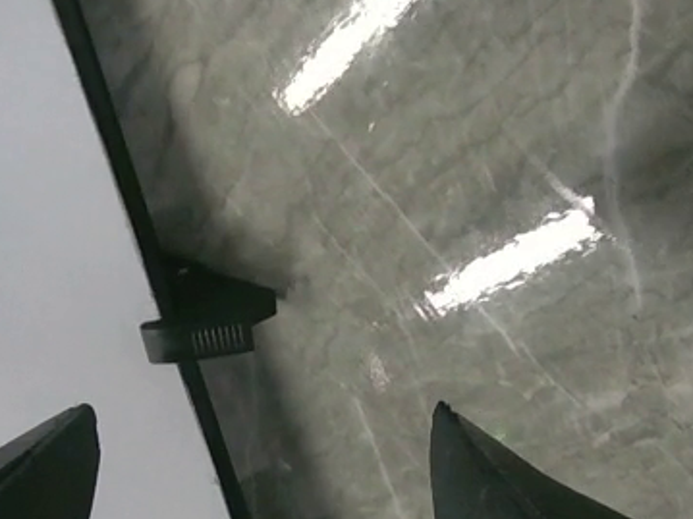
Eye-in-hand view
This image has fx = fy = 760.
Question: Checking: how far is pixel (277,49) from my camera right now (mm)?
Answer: Maybe 190 millimetres.

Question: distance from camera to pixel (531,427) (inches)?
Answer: Estimated at 8.1 inches.

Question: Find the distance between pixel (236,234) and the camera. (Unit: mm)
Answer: I'd say 229 millimetres.

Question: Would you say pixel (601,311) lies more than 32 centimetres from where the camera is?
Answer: No.

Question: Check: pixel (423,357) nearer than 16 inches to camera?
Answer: Yes.

